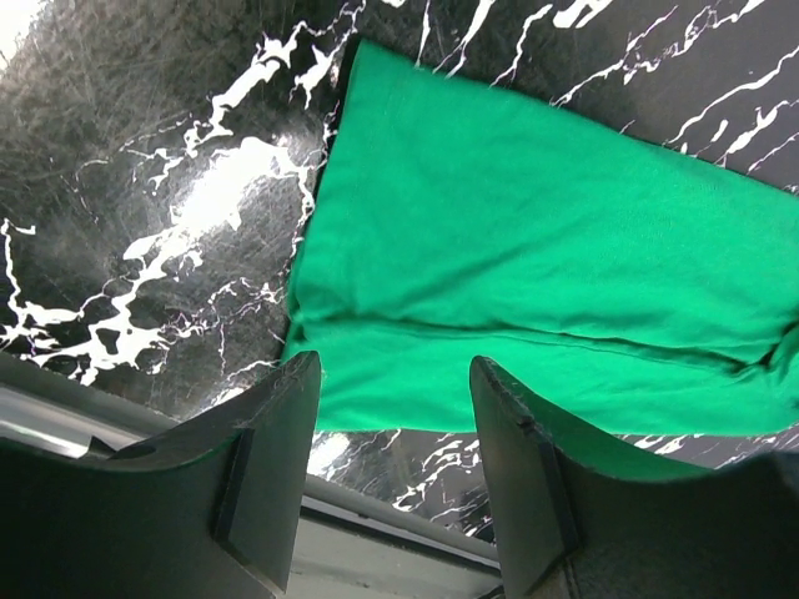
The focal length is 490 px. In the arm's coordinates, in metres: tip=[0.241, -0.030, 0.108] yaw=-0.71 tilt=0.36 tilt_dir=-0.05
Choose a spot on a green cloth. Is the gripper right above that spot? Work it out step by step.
Green cloth: pixel (619, 268)
Spot straight below the gripper: (335, 219)
Gap right in the image ~ 0.168 m
Gap up in the image ~ -0.051 m
Image right, in the arm's axes = (cos(yaw), sin(yaw)) = (cos(-0.71), sin(-0.71)) = (0.758, -0.652)
Image up, in the arm's axes = (-sin(yaw), cos(yaw)) = (0.652, 0.758)
Move = gap right * image right + gap up * image up = 0.168 * (0.758, -0.652) + (-0.051) * (0.652, 0.758) = (0.094, -0.148) m
New position = tip + move = (0.241, -0.030) + (0.094, -0.148) = (0.335, -0.178) m
Distance to move = sqrt(0.094**2 + (-0.148)**2) = 0.175 m
Lined up (within 0.02 m)? 0.175 >= 0.02, so no
